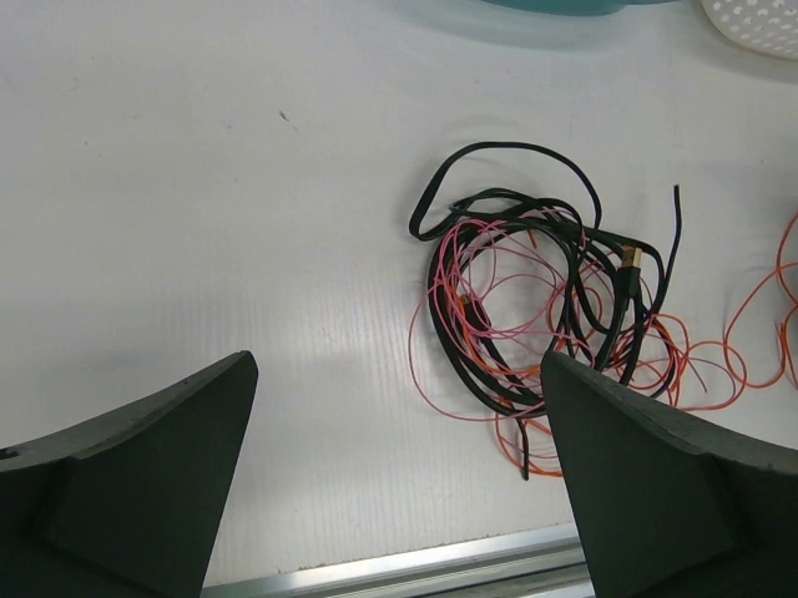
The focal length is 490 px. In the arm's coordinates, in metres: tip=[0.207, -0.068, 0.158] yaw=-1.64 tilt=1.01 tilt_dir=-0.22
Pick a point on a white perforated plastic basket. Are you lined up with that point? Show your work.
White perforated plastic basket: pixel (763, 25)
Going straight down, the gripper lands at: (338, 360)
Error right in the picture ≈ 0.311 m
Error up in the picture ≈ 0.251 m
Picture right, in the arm's axes = (cos(yaw), sin(yaw)) = (cos(-1.64), sin(-1.64)) = (-0.069, -0.998)
Picture up, in the arm's axes = (-sin(yaw), cos(yaw)) = (0.998, -0.069)
Move = error right · picture right + error up · picture up = 0.311 · (-0.069, -0.998) + 0.251 · (0.998, -0.069) = (0.229, -0.328) m
Target = tip + move = (0.207, -0.068) + (0.229, -0.328) = (0.436, -0.396) m
Distance to move = √(0.229² + (-0.328)²) = 0.400 m
Lined up (within 0.02 m)? 0.400 ≥ 0.02, so no
